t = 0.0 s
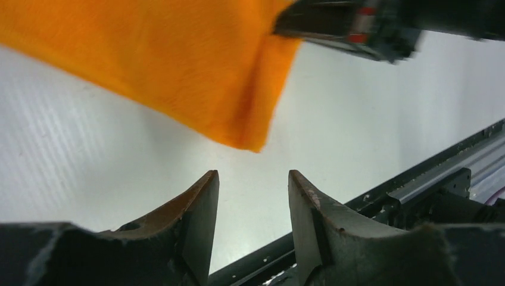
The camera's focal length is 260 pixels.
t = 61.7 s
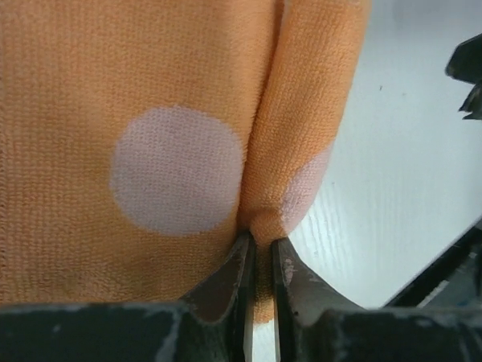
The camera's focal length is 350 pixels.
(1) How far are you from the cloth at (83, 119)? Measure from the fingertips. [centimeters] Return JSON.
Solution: {"answer_cm": 8.2}
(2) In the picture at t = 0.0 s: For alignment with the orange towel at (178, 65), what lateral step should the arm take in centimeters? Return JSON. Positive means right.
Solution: {"right_cm": -5.6}
